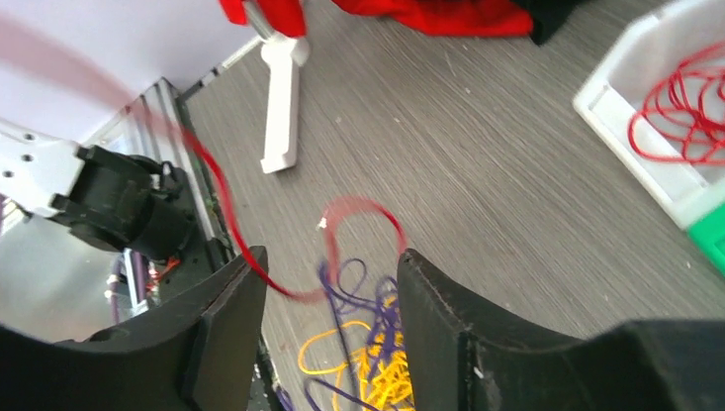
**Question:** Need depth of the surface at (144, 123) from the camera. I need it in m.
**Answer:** 0.625 meters

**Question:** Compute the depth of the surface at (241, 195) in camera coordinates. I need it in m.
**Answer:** 0.480 meters

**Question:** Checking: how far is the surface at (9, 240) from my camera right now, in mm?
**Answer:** 649 millimeters

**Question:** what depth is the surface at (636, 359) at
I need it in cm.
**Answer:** 3.6 centimeters

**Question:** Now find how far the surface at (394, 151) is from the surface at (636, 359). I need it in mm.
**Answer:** 391 millimeters

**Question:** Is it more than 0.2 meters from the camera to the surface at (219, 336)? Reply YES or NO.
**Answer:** NO

